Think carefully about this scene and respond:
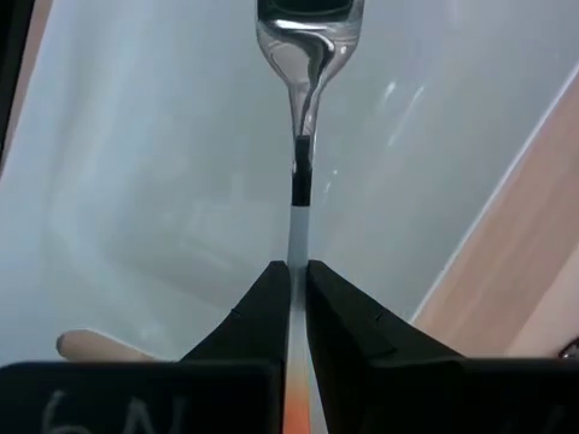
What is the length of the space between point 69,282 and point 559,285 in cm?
24.8

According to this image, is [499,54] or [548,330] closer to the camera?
[499,54]

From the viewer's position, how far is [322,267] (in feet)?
0.335

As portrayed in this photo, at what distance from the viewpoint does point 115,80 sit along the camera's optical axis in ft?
0.551

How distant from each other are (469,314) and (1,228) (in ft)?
0.776

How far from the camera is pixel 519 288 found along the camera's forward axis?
0.665ft

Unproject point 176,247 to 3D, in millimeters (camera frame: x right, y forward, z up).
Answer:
(-55, 188, -15)

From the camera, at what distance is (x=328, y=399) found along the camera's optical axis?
84mm

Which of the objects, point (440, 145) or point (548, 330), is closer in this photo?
point (440, 145)

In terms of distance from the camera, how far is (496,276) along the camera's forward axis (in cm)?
20.1

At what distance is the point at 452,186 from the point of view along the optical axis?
0.617ft

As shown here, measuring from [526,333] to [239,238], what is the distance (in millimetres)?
156

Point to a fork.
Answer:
(299,145)

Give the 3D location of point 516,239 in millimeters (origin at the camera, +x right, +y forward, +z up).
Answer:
(110, 196, -11)

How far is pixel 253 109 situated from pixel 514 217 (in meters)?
0.133

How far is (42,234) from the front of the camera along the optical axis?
18.9 cm

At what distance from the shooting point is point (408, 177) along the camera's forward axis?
18.7 cm
